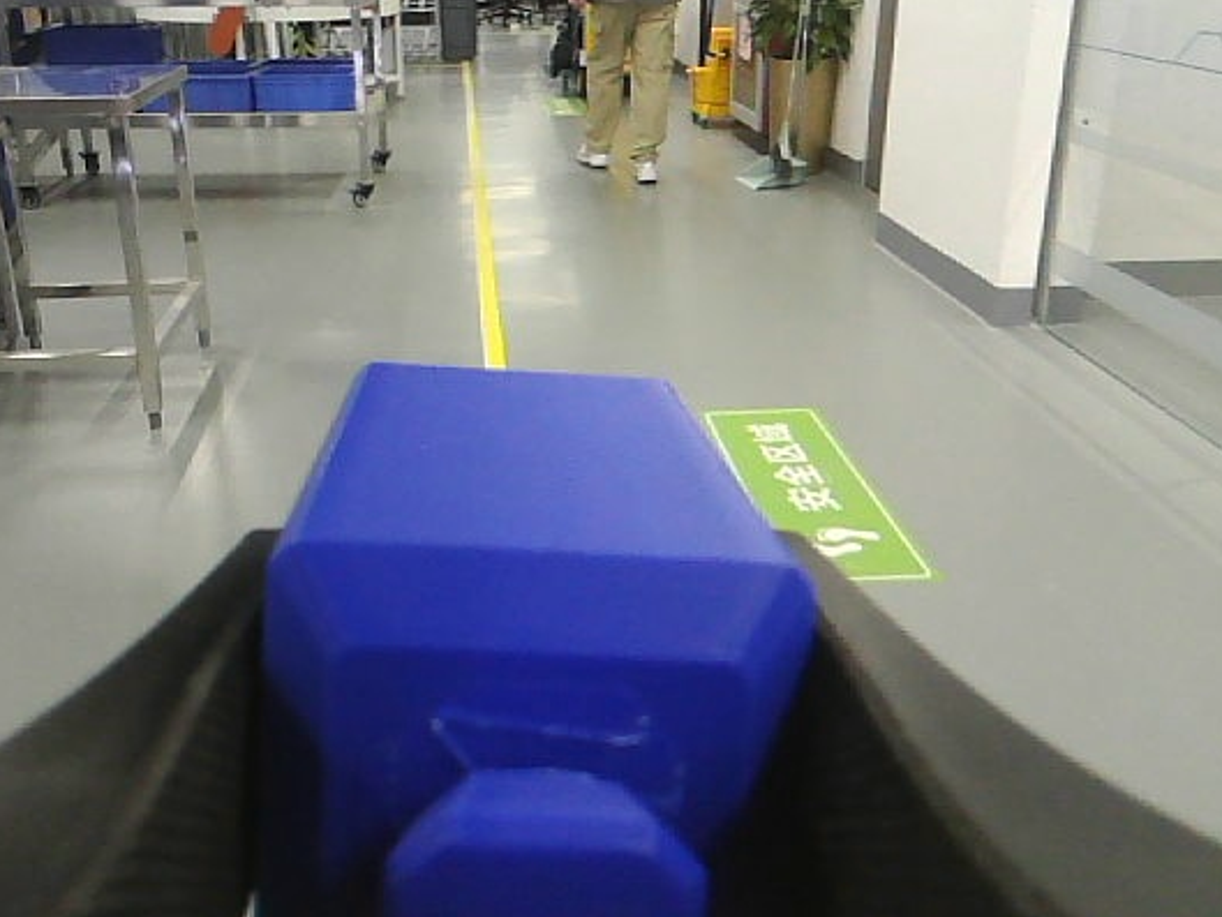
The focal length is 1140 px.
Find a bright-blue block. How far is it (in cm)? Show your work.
Position in the image: (523, 844)
Opposite edges: (400, 845), (684, 845)
Size in the image = 684 − 400 = 284 px
Physical size ≈ 2.0 cm
Distance from the camera = focal length × physical size ÷ size in the image = 1140 × 2.0 ÷ 284 = 8.0 cm
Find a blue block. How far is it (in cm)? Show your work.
Position in the image: (527, 573)
Opposite edges: (266, 641), (809, 646)
Size in the image = √((809 − 266)² + (646 − 641)²) = 543 px
Physical size ≈ 4.5 cm
Distance from the camera = focal length × physical size ÷ size in the image = 1140 × 4.5 ÷ 543 = 9.4 cm
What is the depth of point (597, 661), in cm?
8.7
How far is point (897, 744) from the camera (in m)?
0.081
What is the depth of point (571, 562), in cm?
9.3
